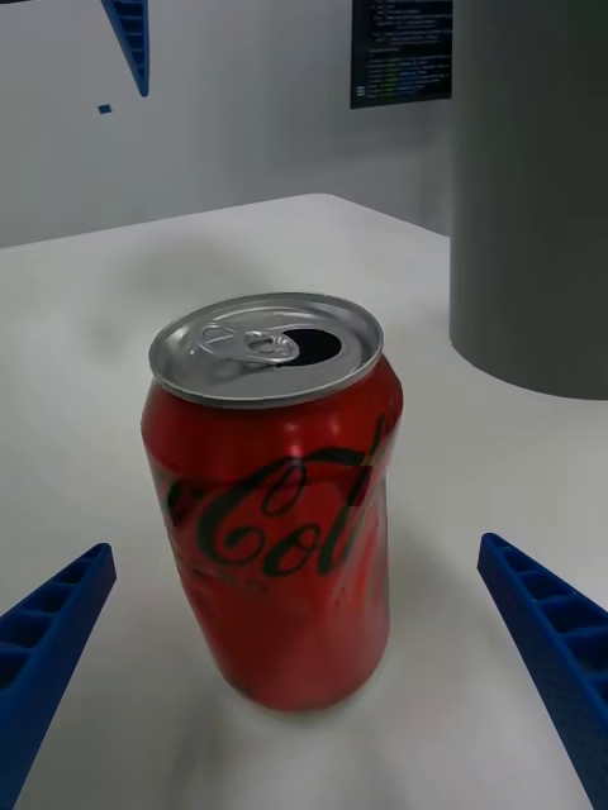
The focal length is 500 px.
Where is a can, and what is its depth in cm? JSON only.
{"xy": [271, 494], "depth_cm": 10.5}
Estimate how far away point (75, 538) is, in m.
0.23
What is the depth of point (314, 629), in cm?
13.7
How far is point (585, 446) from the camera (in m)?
0.27
